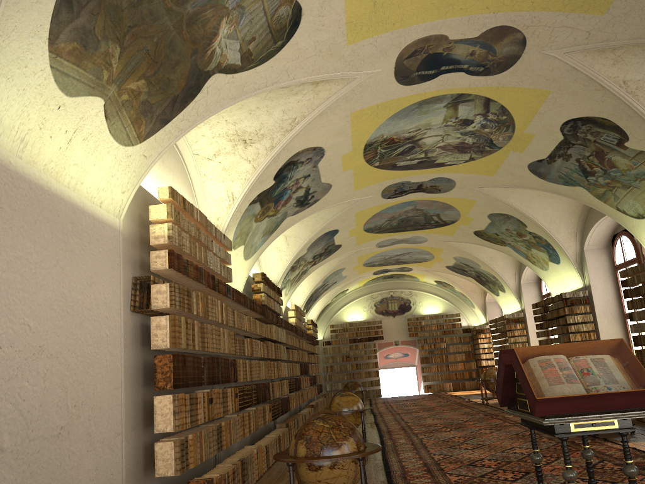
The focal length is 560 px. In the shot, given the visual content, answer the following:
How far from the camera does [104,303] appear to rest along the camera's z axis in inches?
276

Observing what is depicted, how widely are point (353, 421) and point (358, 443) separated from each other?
658 centimetres

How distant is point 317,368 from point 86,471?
84.8ft

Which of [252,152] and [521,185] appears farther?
[521,185]

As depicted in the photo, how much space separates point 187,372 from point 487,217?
15244 mm

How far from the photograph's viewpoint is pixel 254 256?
15.4 m

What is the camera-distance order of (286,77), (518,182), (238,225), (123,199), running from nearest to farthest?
(123,199) < (286,77) < (238,225) < (518,182)

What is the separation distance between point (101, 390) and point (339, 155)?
8770mm

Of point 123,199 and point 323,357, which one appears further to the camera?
point 323,357

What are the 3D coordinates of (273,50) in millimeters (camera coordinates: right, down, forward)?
(-754, -3084, 8513)

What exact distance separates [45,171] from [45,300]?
1.38 m

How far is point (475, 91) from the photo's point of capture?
11971 millimetres

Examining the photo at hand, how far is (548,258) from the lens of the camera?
20.9 metres

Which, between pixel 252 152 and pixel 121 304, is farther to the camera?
pixel 252 152

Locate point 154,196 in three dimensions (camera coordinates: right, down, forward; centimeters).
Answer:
(-285, -95, 945)

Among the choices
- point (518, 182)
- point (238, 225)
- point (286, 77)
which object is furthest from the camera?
point (518, 182)

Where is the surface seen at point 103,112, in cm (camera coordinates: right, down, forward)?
(-257, -165, 657)

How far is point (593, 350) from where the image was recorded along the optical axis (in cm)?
632

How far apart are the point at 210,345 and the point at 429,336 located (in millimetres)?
27805

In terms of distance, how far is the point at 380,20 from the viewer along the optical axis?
29.6 feet

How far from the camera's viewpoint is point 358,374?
117 feet

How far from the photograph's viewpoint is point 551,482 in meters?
8.17

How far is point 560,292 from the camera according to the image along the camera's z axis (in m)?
21.6
